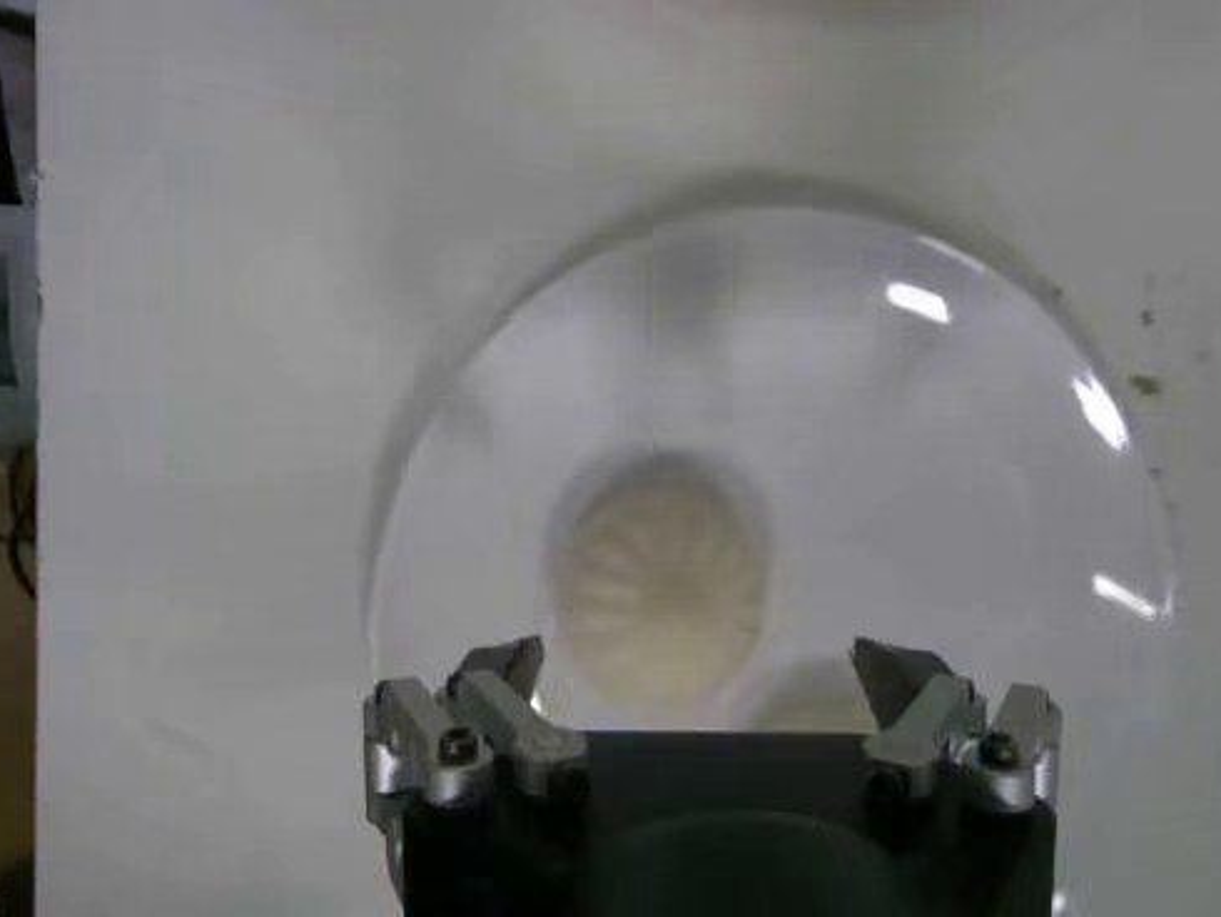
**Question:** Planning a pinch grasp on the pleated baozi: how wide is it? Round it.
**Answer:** Around 8 centimetres

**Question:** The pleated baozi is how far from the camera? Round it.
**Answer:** Around 32 centimetres

